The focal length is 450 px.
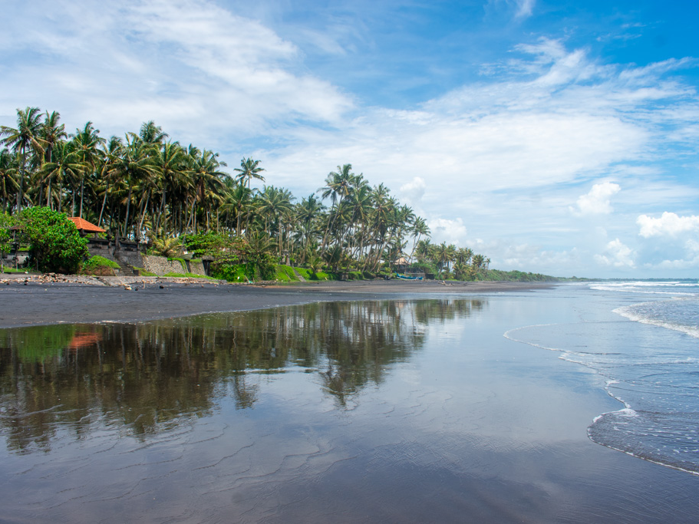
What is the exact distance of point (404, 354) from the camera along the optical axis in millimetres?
9717

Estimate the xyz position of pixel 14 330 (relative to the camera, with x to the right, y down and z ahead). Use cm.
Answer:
(-842, 172, 1107)

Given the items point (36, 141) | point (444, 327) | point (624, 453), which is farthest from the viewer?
point (36, 141)

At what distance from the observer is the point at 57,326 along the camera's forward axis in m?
12.1

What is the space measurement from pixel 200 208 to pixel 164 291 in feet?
117

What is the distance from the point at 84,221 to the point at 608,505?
148 ft

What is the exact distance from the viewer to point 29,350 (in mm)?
8300

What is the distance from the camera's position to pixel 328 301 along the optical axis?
94.0 ft

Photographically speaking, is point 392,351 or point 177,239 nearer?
point 392,351

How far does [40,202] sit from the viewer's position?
45.7 metres

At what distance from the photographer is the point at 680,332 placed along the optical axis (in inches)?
556

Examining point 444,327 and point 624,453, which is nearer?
point 624,453

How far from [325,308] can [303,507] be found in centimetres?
1930

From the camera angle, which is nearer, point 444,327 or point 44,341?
point 44,341

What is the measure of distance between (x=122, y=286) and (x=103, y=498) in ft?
102

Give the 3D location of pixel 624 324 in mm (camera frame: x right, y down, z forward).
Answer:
(9711, 2231, 16213)

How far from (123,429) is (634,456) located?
5.04 m

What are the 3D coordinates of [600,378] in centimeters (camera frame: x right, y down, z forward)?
(424, 197, 774)

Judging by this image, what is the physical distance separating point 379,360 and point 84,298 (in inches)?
700

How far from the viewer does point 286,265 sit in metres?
71.4

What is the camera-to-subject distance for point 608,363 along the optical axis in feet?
29.9

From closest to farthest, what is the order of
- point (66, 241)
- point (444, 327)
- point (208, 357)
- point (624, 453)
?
point (624, 453)
point (208, 357)
point (444, 327)
point (66, 241)

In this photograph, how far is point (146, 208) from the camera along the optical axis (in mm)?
56846
